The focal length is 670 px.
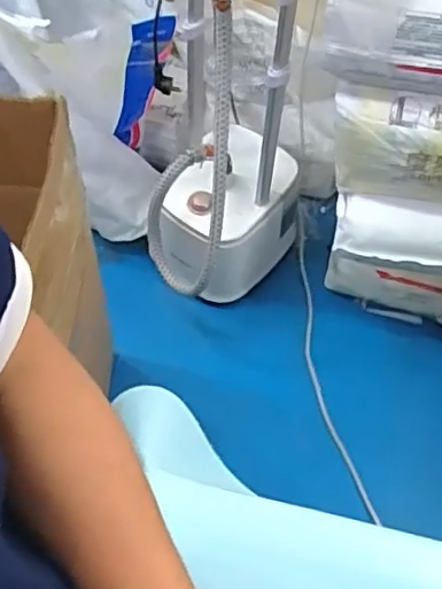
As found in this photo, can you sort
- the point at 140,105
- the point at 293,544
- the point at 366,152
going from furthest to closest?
the point at 140,105, the point at 366,152, the point at 293,544

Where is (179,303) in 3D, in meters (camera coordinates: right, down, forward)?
(-0.083, 0.015, 1.369)

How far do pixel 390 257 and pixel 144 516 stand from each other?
887 mm

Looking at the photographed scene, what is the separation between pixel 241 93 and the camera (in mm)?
1333

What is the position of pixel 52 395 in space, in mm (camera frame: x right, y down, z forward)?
(-83, 49, 340)

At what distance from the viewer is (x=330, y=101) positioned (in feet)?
4.670

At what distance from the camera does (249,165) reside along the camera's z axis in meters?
1.294

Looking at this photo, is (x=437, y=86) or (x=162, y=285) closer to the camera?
(x=437, y=86)

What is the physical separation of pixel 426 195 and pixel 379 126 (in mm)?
184

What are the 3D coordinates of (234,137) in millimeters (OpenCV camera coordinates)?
(28, -317, 1307)

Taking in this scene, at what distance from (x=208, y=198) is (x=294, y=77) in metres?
0.362

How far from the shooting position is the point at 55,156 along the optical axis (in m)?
0.735

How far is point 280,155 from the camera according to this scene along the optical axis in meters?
1.303

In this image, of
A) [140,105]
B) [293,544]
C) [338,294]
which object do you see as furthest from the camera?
[338,294]

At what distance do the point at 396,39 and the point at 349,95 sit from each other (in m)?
0.135

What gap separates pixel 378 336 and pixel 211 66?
2.165ft

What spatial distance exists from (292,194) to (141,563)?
47.50 inches

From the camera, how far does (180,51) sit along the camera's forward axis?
138.9 centimetres

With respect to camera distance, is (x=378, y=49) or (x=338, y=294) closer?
(x=378, y=49)

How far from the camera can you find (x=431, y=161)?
1.006 m

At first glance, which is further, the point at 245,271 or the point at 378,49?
the point at 245,271

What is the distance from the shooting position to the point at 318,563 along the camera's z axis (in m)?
0.484

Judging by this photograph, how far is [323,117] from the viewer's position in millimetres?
1454
